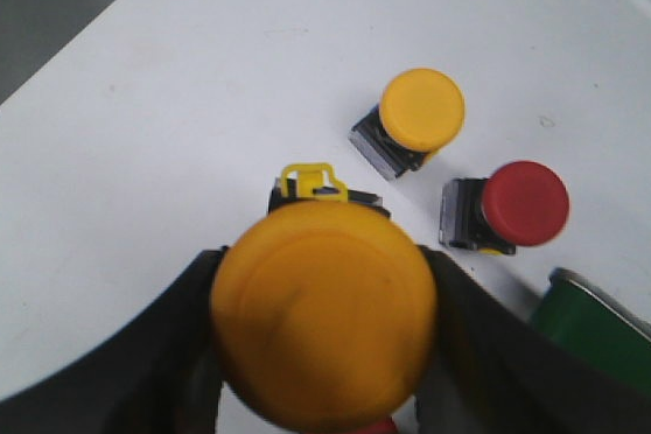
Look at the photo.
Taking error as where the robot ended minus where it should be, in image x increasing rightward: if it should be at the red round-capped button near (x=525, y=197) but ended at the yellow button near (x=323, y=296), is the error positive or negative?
Negative.
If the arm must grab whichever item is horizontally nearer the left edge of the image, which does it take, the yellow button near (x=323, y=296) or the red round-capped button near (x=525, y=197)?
The yellow button.
